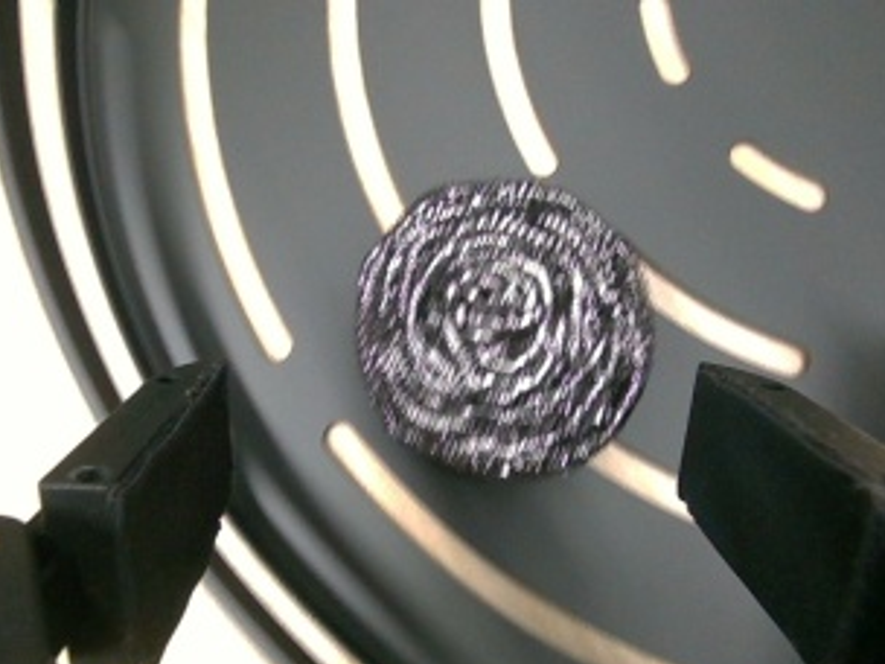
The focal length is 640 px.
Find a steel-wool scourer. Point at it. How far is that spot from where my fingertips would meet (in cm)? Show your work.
Where the fingertips would meet: at (444, 386), depth ≈ 11.2 cm
Steel-wool scourer: at (508, 330), depth ≈ 11.8 cm
Ahead = object depth − fingertip depth = 11.8 − 11.2 = 0.6 cm
Right of the fingertips ≈ 1.2 cm
Down from the fingertips ≈ -1.0 cm
Straight-line distance = √(ahead² + right² + down²) = √(0.6² + 1.2² + (-1.0)²) = 1.7 cm
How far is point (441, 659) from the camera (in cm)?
14.9
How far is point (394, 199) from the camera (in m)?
0.162
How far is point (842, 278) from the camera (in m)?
0.153
